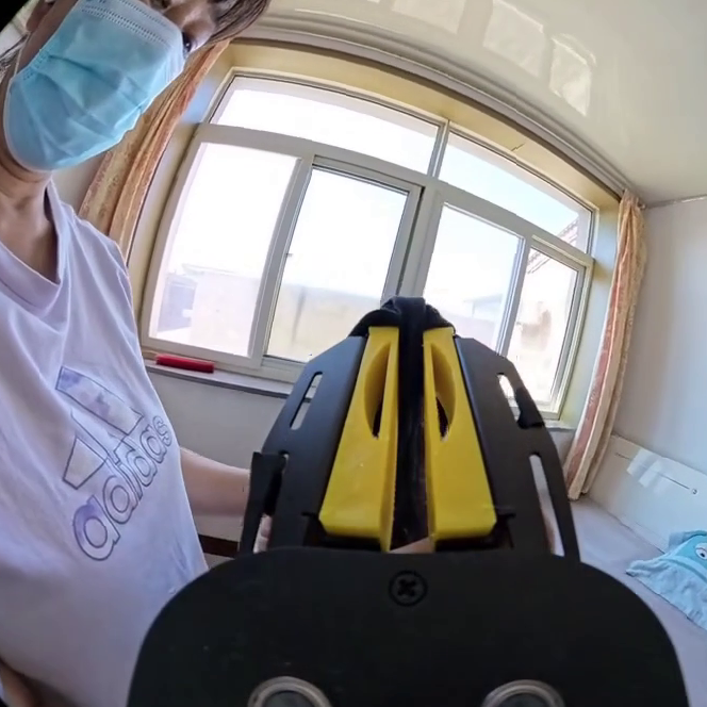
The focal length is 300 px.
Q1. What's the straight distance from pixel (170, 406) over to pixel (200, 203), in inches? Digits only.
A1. 45.0

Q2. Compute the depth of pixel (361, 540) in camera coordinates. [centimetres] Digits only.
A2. 5.9

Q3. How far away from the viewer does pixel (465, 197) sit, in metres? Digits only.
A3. 1.700

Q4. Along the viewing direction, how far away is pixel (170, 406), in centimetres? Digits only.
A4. 144.3

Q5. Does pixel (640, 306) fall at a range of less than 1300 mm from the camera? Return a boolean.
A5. false

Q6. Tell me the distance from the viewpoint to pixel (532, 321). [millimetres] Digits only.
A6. 1956

